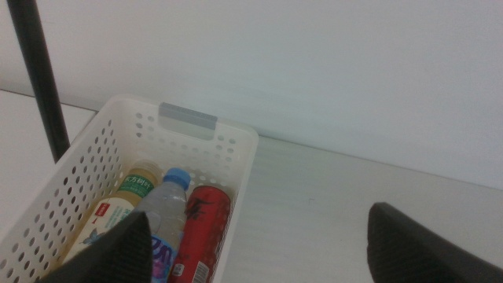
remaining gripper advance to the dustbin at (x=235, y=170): 331 mm
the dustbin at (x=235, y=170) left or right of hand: Left
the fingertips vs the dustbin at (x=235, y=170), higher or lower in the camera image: Lower
